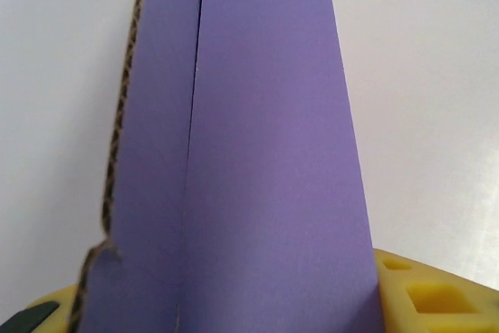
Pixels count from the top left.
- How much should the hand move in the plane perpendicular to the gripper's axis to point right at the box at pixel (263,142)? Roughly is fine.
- 1 cm left and 4 cm up.
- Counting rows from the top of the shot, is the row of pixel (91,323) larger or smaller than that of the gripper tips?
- Larger.
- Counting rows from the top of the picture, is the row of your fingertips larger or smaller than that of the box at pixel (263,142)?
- Larger.
